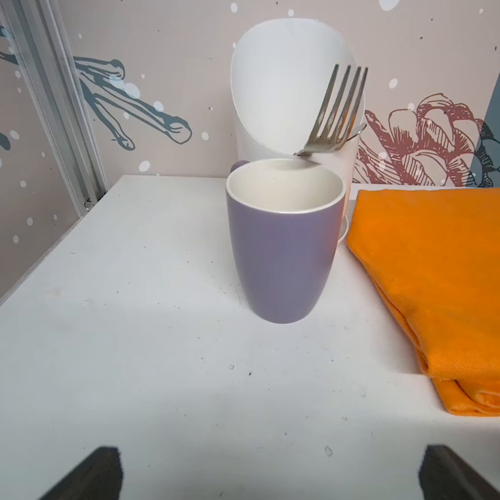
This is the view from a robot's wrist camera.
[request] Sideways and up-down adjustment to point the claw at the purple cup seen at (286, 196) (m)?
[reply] right by 0.010 / up by 0.026
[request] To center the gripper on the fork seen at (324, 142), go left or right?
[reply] right
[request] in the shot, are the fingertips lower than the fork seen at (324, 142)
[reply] yes
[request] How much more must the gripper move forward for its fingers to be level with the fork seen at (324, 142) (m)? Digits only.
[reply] 0.162
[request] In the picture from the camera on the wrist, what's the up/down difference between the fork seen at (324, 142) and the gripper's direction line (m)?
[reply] up by 0.067
